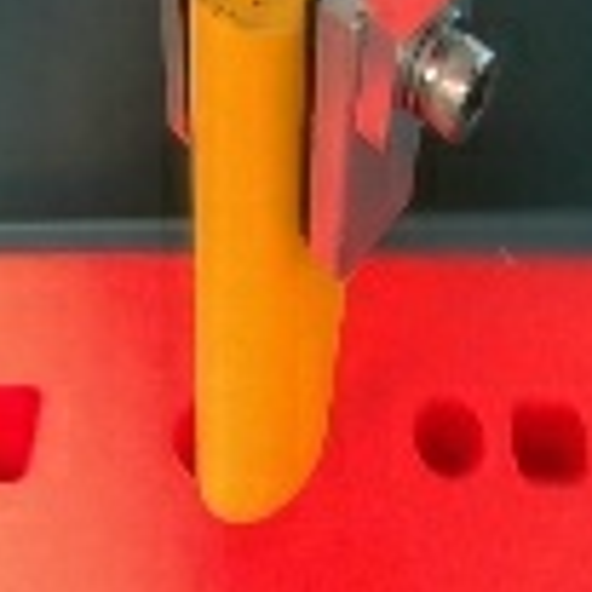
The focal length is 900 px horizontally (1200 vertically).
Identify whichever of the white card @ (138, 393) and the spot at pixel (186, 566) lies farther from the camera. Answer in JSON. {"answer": null}
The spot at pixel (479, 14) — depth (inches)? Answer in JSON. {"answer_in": 12.1}
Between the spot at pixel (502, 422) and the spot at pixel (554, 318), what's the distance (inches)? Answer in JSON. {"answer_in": 1.2}
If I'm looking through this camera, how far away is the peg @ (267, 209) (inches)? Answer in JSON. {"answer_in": 5.6}
